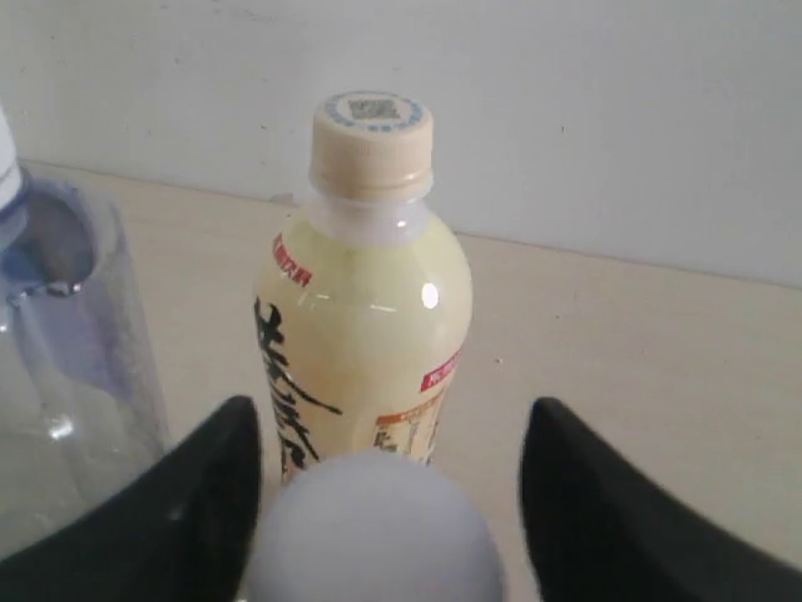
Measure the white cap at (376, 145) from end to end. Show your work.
Actual size ~ 2.8 cm
Endpoints: (312, 144), (431, 147)
Size in pixels = sqrt((431 - 312)**2 + (147 - 144)**2) = 119 px
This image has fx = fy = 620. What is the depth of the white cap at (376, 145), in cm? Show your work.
Distance from the camera = focal length * actual size / size in pixels = 620 * 2.8 / 119 = 14.6 cm
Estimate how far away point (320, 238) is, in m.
0.157
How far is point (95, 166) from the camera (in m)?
0.538
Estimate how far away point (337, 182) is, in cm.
14.7
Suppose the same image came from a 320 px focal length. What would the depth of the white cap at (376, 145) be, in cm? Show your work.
Distance from the camera = focal length * actual size / size in pixels = 320 * 2.8 / 119 = 7.5 cm
